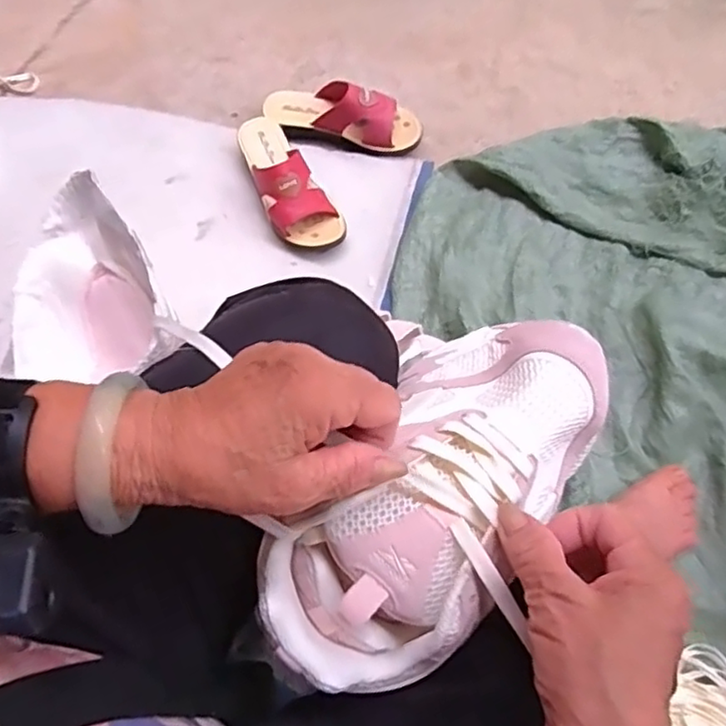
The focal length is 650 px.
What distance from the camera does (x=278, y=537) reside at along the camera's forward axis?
0.325m

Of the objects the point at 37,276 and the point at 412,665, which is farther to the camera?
the point at 37,276

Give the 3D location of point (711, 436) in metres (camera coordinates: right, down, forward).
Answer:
(0.402, 0.085, 0.750)

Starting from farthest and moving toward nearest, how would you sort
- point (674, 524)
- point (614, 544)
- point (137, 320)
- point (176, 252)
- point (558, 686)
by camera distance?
point (176, 252) → point (674, 524) → point (137, 320) → point (614, 544) → point (558, 686)

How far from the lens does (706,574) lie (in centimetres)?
71.5

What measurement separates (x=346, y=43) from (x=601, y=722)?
3.352 ft

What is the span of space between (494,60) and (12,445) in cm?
96.9

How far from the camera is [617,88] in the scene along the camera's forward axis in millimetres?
977

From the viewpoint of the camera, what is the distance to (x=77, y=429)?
25.2 cm

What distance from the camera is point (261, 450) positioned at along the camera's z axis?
0.256m

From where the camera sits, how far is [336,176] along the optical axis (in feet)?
3.097

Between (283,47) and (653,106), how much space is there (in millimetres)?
575

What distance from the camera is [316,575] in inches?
12.62

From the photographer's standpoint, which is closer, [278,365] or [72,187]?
[278,365]

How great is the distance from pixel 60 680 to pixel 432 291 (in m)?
0.632

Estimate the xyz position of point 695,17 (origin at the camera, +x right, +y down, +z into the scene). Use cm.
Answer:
(52.8, -54.9, 103.1)

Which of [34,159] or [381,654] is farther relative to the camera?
[34,159]

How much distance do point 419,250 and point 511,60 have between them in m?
0.380

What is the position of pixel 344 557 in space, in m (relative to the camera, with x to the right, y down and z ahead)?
(-0.009, 0.093, 0.312)

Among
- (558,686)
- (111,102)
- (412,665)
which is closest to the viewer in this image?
(558,686)

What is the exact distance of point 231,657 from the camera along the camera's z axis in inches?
15.67

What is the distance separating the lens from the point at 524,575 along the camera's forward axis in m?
0.276

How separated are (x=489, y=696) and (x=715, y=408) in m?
0.616
